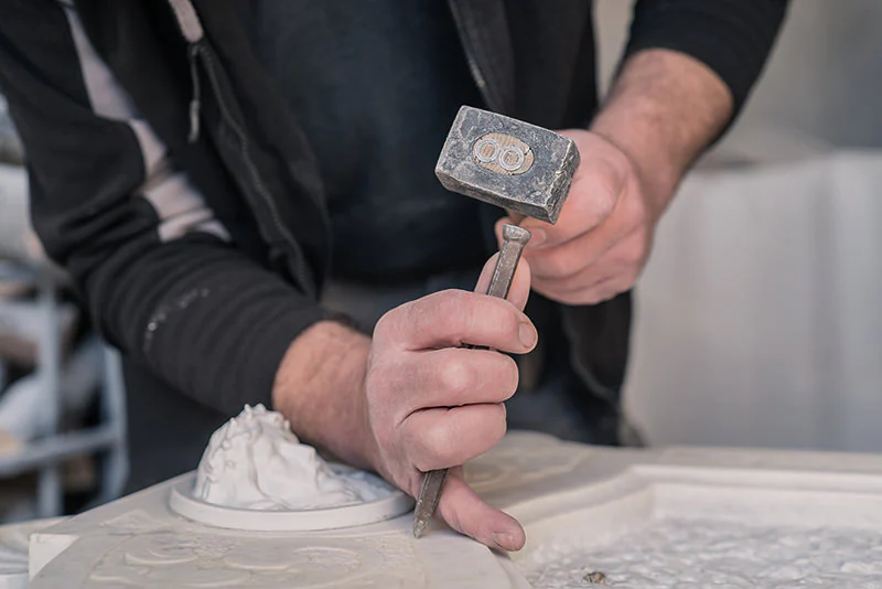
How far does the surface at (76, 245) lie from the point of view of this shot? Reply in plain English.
The distance from the camera to the surface at (76, 245) comes out to 1.25 metres.

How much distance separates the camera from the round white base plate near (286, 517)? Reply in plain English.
The estimated depth of the round white base plate near (286, 517) from the camera is 0.94 metres.

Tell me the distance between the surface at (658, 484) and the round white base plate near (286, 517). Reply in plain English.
In the real scene, the surface at (658, 484) and the round white base plate near (286, 517) are separated by 0.31 metres, point to point.

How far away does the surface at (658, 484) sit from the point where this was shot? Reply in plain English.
The camera sees the surface at (658, 484) at a depth of 1.08 metres.

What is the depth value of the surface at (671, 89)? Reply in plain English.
The distance from the camera to the surface at (671, 89) is 1.25 metres.

